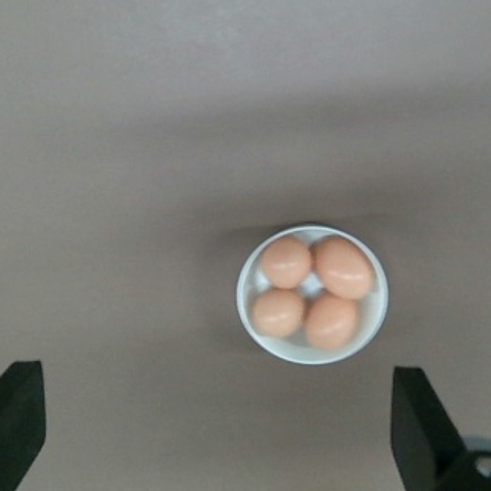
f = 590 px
When the egg @ (341, 265) is dragged toward the photo's centre, which side of it leads, right or left?
left
Which of the white bowl @ (291, 349) or the egg @ (341, 265) would throw a shadow covering less area if both stood equally far from a single light?
the egg
